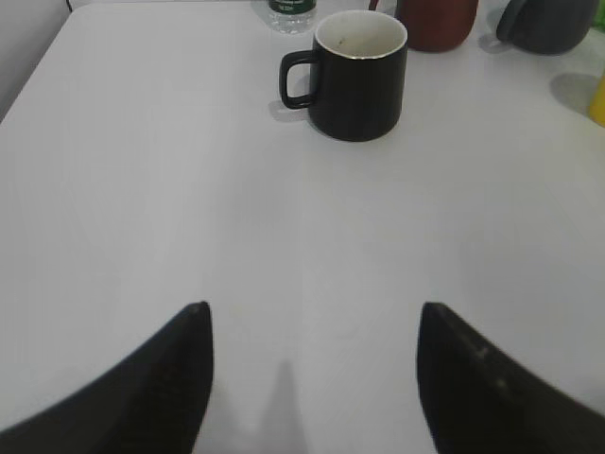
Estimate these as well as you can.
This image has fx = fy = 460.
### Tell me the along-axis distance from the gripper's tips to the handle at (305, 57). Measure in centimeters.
Approx. 32.4 cm

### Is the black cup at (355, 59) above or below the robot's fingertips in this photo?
Above

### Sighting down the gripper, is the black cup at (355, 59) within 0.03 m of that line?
No

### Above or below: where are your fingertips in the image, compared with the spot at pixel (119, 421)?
Above

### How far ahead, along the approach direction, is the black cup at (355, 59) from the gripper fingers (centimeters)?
Approx. 29.6 cm

